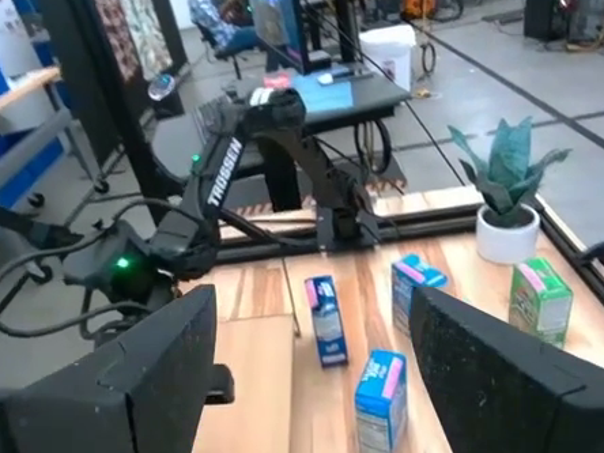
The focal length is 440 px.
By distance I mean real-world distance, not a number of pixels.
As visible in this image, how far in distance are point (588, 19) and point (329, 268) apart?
18.357ft

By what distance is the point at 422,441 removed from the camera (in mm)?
558

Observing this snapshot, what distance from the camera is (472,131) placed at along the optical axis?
355.6cm

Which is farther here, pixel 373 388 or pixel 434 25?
pixel 434 25

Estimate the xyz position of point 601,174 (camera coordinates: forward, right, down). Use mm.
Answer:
(2734, 1790, -308)

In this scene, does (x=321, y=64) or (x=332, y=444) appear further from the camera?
(x=321, y=64)

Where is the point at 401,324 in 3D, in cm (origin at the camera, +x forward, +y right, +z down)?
(70.6, 15.7, 15.5)

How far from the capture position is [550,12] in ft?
16.993

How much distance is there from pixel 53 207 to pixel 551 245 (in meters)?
3.752

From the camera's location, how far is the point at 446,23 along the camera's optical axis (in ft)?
21.301

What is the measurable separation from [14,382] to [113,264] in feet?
6.686

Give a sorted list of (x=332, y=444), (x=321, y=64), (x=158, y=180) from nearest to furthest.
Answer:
1. (x=332, y=444)
2. (x=158, y=180)
3. (x=321, y=64)

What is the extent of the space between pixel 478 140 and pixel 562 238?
2.789 meters

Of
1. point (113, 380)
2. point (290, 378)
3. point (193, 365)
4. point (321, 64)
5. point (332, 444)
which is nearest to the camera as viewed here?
point (113, 380)

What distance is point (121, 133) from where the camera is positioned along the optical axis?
0.814 meters

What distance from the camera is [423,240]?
915 mm

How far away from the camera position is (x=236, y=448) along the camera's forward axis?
21.17 inches

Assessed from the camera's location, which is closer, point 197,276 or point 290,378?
point 197,276

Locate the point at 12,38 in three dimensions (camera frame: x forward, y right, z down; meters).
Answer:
(4.111, -2.821, -1.832)

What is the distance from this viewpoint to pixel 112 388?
0.057m

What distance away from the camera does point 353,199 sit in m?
0.897

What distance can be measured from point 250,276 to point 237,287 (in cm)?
4.0

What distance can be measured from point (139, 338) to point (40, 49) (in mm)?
5391
